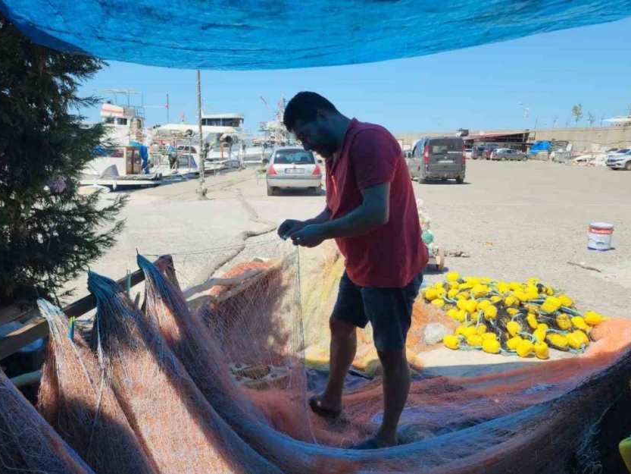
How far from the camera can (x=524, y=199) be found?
16.9 metres

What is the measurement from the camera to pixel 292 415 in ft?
9.18

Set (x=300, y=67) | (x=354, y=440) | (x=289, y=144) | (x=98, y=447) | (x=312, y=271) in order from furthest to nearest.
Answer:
(x=289, y=144), (x=312, y=271), (x=300, y=67), (x=354, y=440), (x=98, y=447)

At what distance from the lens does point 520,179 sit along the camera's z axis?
26.1 meters

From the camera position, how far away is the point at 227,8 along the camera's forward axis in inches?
94.4

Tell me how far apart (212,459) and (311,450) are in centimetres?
52

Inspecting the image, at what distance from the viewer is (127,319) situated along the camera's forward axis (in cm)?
211

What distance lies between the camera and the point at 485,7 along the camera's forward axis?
244 cm

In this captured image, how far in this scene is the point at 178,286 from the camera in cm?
261

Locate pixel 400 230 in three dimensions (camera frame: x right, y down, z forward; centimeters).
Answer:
(41, -3, 261)

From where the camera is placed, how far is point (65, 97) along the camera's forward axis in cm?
312

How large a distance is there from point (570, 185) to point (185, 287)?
2219 cm

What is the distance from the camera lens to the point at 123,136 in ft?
100

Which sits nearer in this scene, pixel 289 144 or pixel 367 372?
pixel 367 372

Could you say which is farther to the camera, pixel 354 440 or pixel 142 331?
pixel 354 440

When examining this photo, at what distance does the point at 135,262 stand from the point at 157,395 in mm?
5757

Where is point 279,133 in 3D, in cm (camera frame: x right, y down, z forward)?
(-296, -865, 4490)

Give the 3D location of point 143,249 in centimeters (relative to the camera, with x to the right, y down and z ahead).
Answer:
(-269, 19, 847)

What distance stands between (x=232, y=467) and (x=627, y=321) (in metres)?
3.67

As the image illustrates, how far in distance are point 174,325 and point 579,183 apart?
79.7ft

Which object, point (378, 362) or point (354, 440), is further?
point (378, 362)

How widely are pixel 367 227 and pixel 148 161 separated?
2500 centimetres

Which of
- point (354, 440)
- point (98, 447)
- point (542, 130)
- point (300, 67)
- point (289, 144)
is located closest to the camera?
point (98, 447)
